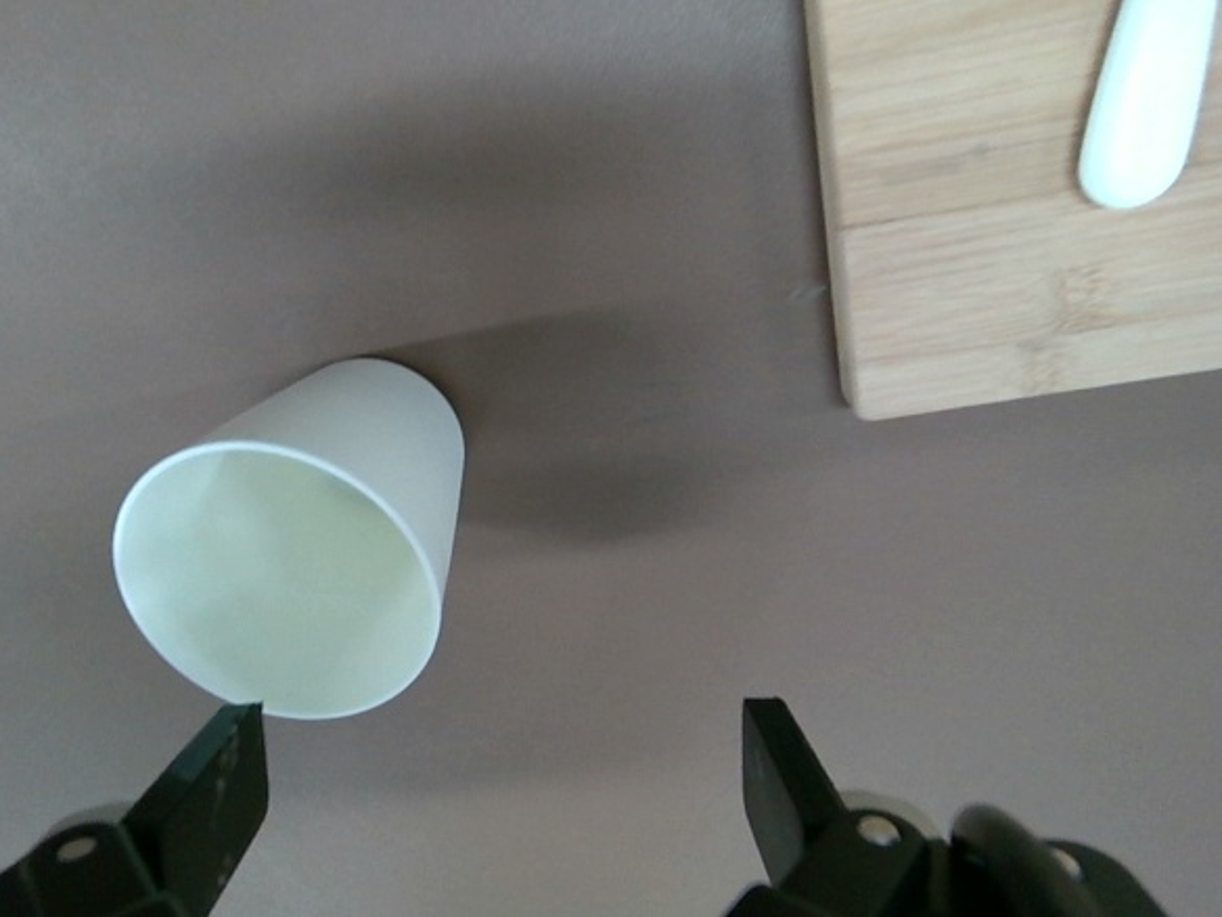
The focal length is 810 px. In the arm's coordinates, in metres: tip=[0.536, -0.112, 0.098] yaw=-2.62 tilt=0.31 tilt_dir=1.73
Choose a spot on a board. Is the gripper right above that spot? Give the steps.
Board: pixel (990, 164)
Spot straight below the gripper: (555, 481)
Gap right in the image ~ 0.110 m
Gap up in the image ~ 0.098 m
Image right, in the arm's axes = (cos(yaw), sin(yaw)) = (cos(-2.62), sin(-2.62)) = (-0.867, -0.498)
Image up, in the arm's axes = (-sin(yaw), cos(yaw)) = (0.498, -0.867)
Move = gap right * image right + gap up * image up = 0.110 * (-0.867, -0.498) + 0.098 * (0.498, -0.867) = (-0.047, -0.140) m
Target = tip + move = (0.536, -0.112) + (-0.047, -0.140) = (0.489, -0.252) m
Length of the move = sqrt((-0.047)**2 + (-0.140)**2) = 0.148 m
Lined up (within 0.02 m)? 0.148 >= 0.02, so no
